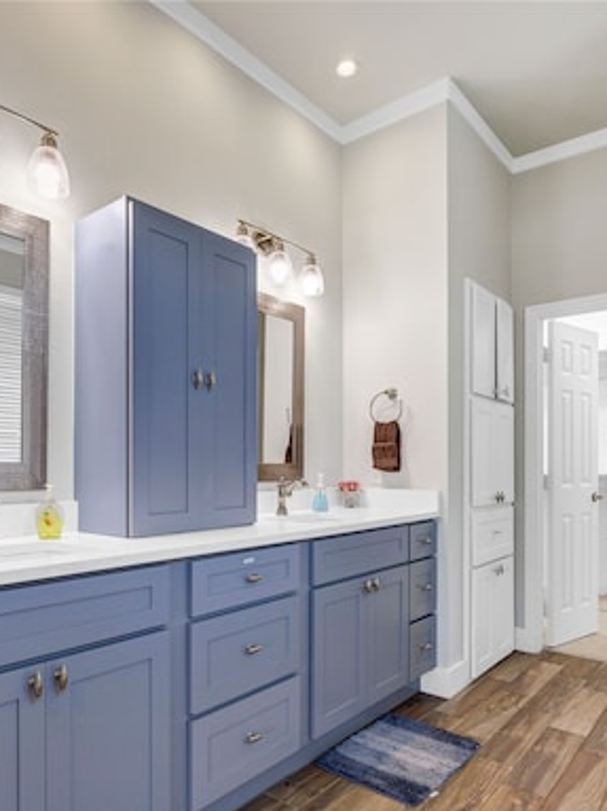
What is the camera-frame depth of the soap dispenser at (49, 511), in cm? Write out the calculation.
Edge pixels: (48, 483), (48, 540)
Real size across the view ≈ 18.6 cm
Size in pixels = 540 − 483 = 57 px
Focal length ≈ 590 px
Distance from the camera = focal length × real size ÷ size in pixels = 590 × 18.6 ÷ 57 = 192.5 cm
